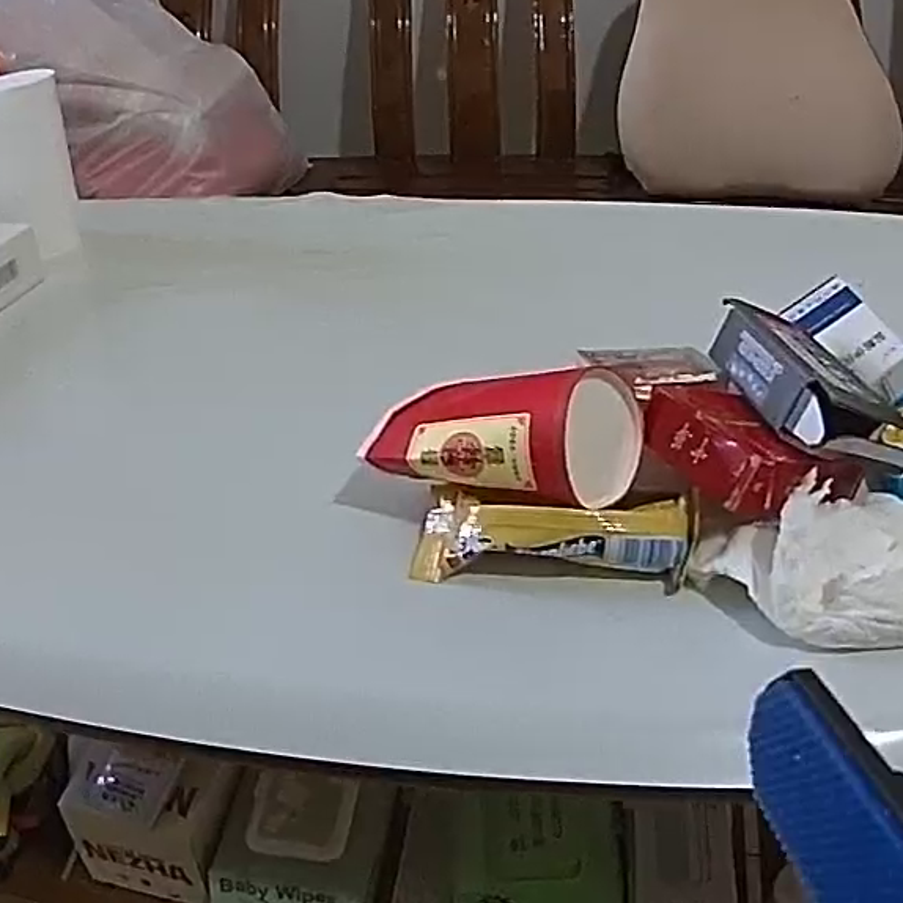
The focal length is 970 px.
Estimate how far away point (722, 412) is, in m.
0.348
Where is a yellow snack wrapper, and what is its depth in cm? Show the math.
Location: (471, 530)
Edge pixels: (418, 536), (692, 543)
Size in the image = sqrt((692 - 418)^2 + (543 - 536)^2) = 274 px
True size ≈ 10.4 cm
Depth = focal length * true size / size in the image = 970 * 10.4 / 274 = 36.8 cm
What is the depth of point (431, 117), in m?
1.472
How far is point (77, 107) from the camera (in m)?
1.100
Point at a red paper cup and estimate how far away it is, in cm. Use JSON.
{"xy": [559, 438], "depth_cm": 32.8}
